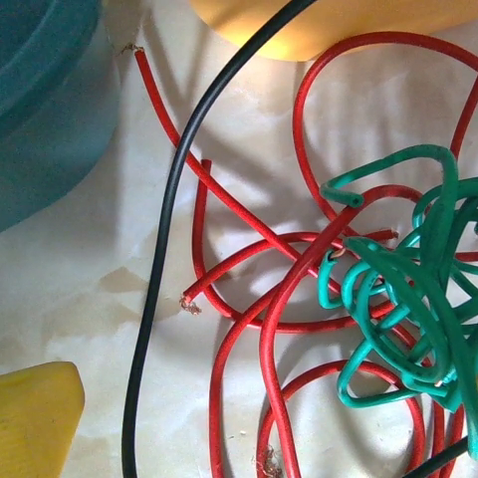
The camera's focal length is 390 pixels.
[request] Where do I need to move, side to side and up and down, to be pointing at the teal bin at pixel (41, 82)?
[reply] 35 mm left / 68 mm up.
